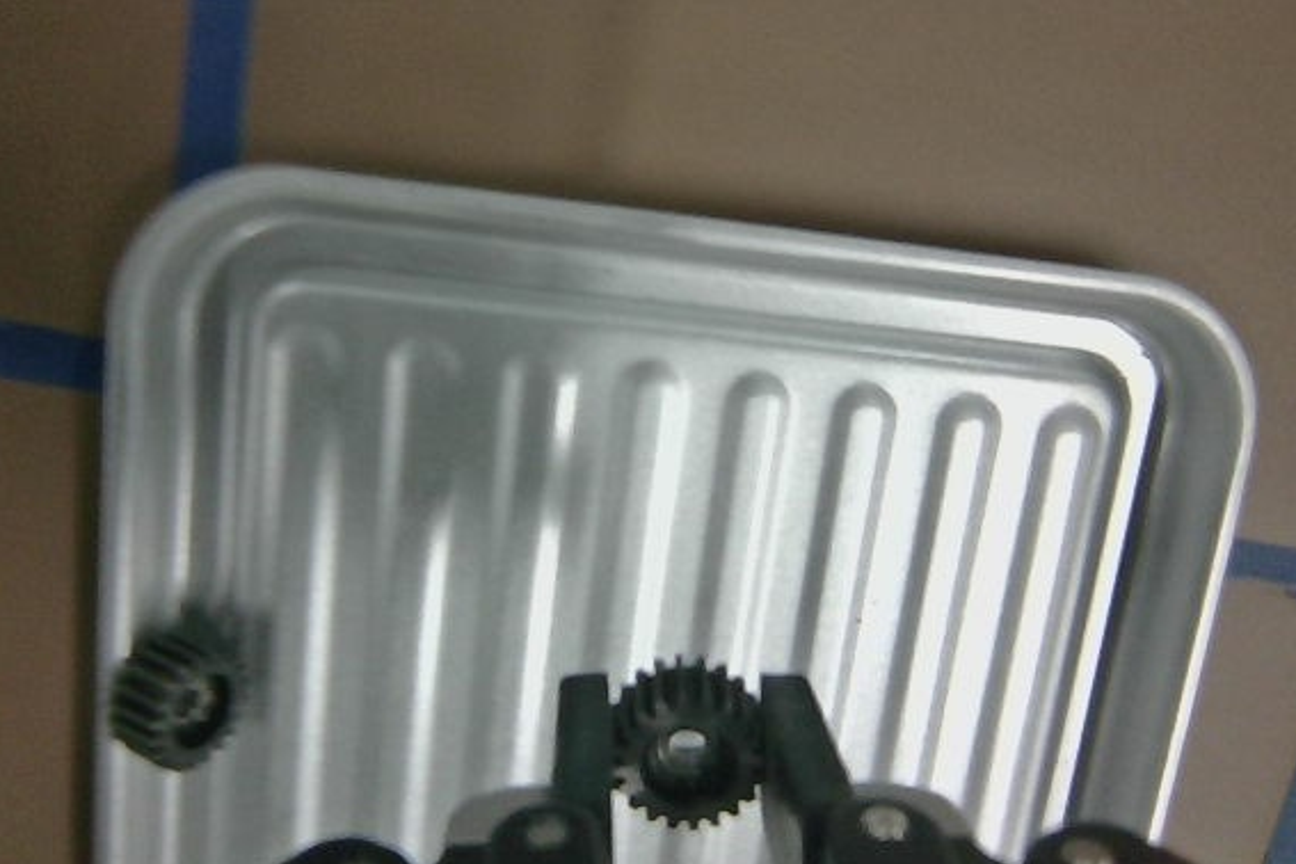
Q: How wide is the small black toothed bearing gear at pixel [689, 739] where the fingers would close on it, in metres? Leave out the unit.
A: 0.019
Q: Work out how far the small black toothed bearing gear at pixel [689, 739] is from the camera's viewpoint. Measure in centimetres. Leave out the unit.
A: 14.1
